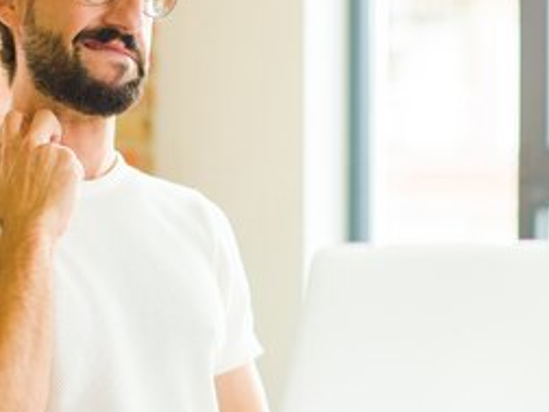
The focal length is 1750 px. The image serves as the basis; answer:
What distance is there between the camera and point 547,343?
1466mm

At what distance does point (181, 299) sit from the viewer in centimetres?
224

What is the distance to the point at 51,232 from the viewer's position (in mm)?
2080

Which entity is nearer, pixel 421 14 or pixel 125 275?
pixel 125 275

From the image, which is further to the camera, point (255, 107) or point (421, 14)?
point (421, 14)

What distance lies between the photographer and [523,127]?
3.48 metres

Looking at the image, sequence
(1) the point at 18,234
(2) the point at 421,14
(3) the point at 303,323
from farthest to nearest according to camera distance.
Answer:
(2) the point at 421,14
(1) the point at 18,234
(3) the point at 303,323

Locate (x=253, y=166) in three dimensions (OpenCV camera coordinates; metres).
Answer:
(-0.05, -0.09, 3.82)

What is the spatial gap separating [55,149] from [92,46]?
166 mm

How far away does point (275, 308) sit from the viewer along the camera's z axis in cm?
378

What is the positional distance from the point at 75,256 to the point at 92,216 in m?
0.08

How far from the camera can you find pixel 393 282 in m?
1.36

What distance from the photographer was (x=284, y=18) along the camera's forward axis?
3767 mm

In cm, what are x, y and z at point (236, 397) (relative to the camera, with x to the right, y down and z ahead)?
(-5, 25, 232)

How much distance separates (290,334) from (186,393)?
1.57 metres

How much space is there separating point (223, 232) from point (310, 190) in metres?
1.36

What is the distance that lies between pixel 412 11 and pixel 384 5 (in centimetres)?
145

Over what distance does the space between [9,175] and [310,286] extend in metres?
0.90

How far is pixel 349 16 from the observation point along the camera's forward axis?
3798 mm

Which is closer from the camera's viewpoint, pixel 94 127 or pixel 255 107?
pixel 94 127

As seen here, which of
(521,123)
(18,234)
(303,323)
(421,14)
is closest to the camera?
(303,323)

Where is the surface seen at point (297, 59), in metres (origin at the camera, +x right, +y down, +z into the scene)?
(0.05, -0.31, 3.74)

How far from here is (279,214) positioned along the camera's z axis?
3770 mm
